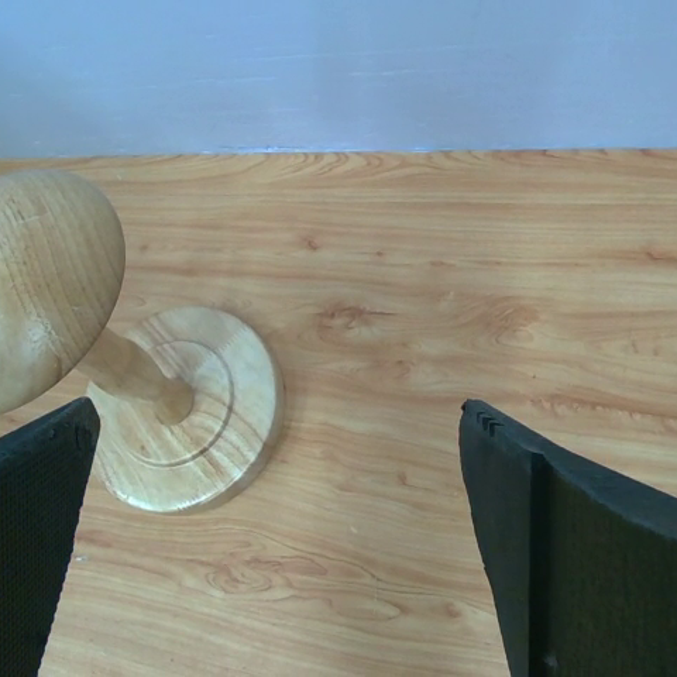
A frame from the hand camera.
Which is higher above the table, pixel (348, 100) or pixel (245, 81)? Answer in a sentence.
Pixel (245, 81) is higher.
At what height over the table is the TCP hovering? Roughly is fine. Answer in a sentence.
I'd estimate 27 centimetres.
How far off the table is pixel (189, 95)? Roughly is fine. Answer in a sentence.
It's 7 centimetres up.
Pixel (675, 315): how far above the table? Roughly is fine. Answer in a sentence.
Its height is 0 centimetres.
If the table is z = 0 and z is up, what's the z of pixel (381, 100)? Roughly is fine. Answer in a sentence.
Its height is 6 centimetres.
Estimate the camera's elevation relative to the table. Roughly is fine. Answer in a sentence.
It's 41 centimetres up.
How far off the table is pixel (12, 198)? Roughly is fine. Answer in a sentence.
Its height is 23 centimetres.
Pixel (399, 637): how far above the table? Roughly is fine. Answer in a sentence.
It's 0 centimetres up.
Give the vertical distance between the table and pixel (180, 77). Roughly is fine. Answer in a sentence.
Its height is 9 centimetres.
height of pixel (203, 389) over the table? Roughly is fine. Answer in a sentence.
Its height is 3 centimetres.
